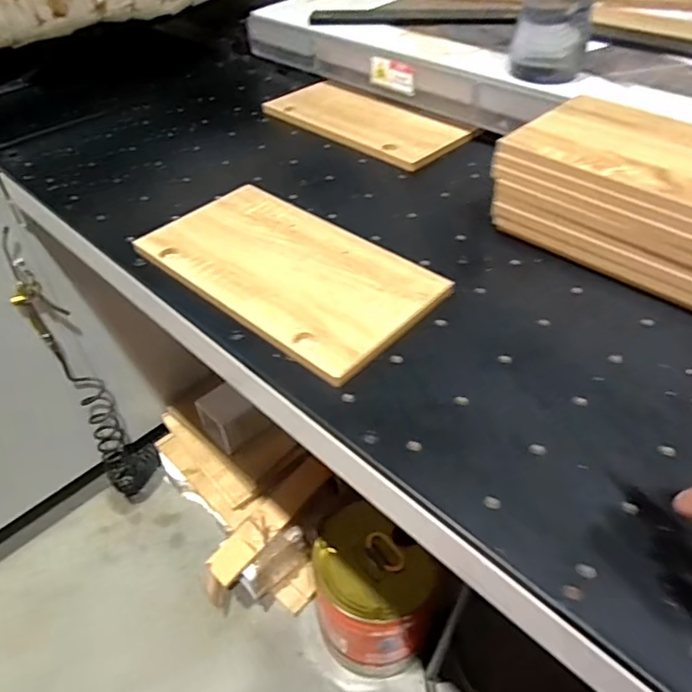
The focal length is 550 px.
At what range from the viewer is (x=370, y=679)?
1.18m

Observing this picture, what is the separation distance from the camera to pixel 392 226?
0.75m

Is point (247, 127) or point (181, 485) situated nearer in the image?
point (247, 127)

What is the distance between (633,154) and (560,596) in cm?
48.2

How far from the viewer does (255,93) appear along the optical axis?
112.8cm

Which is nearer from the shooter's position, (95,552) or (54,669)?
(54,669)

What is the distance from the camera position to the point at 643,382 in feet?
1.79

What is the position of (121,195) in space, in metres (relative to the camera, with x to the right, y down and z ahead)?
(-0.339, -0.227, 0.837)

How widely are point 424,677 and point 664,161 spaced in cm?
108.3

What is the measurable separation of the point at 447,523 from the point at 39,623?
4.128 ft

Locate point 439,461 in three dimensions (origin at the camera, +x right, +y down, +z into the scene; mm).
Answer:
(83, 103, 491)

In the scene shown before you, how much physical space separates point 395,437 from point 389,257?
0.25 metres

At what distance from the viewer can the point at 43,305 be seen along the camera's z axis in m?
1.13

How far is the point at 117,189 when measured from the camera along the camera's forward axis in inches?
33.50

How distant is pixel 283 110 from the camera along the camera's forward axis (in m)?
0.99

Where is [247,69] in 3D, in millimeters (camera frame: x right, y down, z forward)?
(-210, -592, 1187)

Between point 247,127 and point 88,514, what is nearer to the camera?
point 247,127

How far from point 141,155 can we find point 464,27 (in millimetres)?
599

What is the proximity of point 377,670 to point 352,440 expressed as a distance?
0.87 metres

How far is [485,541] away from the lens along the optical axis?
435mm

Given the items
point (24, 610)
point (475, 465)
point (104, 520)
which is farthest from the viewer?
point (104, 520)

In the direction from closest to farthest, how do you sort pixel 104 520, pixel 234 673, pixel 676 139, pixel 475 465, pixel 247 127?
pixel 475 465, pixel 676 139, pixel 247 127, pixel 234 673, pixel 104 520

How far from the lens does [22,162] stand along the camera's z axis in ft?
3.02
